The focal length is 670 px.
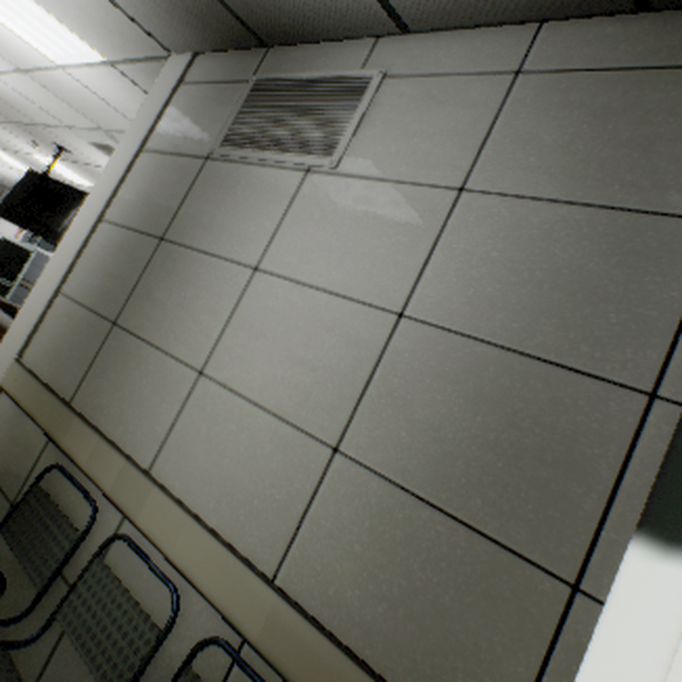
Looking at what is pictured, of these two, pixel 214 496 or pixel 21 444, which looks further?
pixel 21 444

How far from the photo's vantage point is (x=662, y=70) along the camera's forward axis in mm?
2004

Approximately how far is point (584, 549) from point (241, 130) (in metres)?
2.47

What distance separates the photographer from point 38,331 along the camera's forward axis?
3.75 meters

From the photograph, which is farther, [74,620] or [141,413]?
[141,413]

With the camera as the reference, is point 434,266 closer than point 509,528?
No

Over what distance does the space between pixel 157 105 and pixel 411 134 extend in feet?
6.82

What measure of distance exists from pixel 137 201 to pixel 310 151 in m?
1.31

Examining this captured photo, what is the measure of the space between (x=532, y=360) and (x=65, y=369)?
2458 millimetres

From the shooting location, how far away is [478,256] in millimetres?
2150

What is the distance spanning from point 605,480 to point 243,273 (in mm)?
1676

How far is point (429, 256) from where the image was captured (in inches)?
89.2

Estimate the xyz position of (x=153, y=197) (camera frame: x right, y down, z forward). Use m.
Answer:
(-1.04, -0.80, 3.57)

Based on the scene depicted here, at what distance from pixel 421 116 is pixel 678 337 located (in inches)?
51.8

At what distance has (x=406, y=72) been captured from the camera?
270 centimetres

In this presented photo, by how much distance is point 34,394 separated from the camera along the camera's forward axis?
3392mm

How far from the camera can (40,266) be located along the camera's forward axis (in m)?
17.8

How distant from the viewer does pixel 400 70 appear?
2.73m

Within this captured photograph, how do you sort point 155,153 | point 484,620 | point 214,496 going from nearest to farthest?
point 484,620 → point 214,496 → point 155,153

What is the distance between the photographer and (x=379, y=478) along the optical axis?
2.06 meters

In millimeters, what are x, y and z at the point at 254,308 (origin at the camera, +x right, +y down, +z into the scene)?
(-360, -145, 2704)

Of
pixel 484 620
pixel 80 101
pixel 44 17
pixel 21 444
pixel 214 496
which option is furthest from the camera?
pixel 80 101

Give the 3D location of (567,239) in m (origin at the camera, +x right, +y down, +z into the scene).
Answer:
(0.66, -0.31, 1.98)
